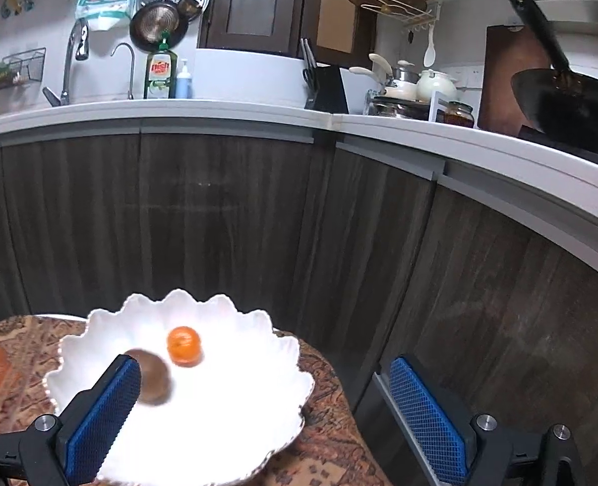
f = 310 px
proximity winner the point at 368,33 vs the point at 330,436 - the point at 330,436
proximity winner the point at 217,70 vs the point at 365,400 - the point at 365,400
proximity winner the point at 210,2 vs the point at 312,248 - the point at 312,248
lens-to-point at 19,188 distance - 21.0 inches
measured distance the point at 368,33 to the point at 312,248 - 44.2 inches
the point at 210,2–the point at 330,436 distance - 56.4 inches
